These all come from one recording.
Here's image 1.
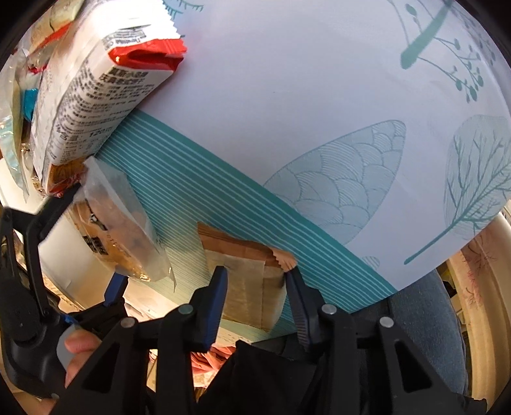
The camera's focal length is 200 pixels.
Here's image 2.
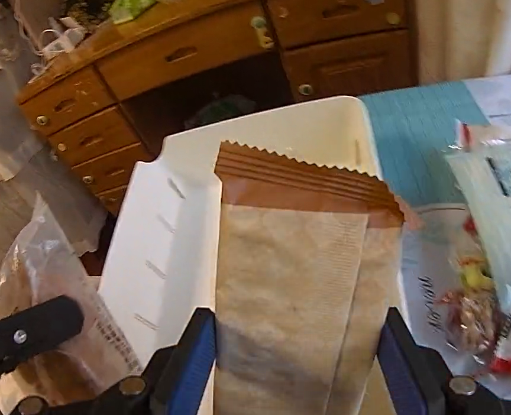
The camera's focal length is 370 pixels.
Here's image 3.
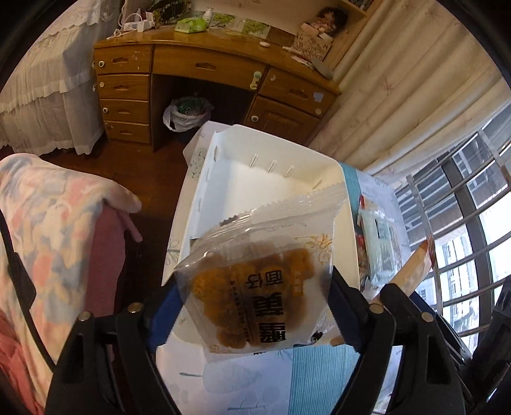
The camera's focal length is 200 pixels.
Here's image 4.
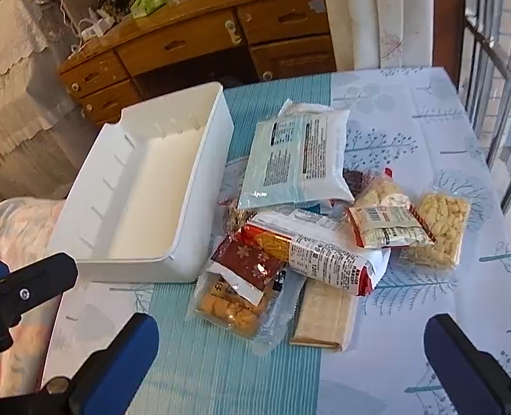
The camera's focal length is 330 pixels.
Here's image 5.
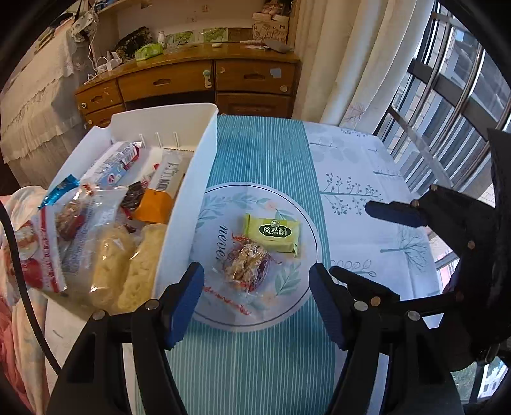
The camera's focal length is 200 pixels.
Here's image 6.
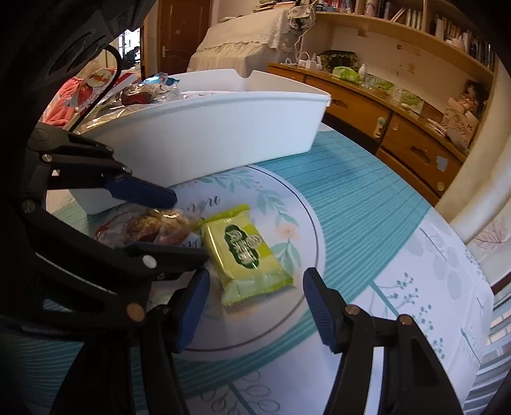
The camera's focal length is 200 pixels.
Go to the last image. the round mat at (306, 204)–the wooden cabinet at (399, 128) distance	25.9 inches.
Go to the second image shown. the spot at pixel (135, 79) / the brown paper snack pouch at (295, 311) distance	38.3 inches.
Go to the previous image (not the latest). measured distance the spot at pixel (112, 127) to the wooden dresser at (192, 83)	22.0 inches.
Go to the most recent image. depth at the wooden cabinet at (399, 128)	20.1 inches.
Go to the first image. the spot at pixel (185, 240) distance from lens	5.4 inches.
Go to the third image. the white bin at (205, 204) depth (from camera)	12.4 inches.
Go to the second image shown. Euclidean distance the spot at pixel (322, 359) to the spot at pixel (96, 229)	57.5 inches.
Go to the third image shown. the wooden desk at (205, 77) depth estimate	25.9 inches.
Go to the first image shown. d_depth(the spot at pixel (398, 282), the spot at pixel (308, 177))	1.0 inches.
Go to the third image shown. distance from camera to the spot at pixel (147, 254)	31.5 inches.
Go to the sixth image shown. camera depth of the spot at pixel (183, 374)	3.3 inches.
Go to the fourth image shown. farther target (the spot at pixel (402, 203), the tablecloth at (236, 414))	The spot at pixel (402, 203).
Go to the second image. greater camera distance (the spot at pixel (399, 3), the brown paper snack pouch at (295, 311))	The spot at pixel (399, 3).
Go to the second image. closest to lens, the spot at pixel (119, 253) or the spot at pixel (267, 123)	The spot at pixel (119, 253).
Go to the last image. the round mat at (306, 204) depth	7.3 inches.
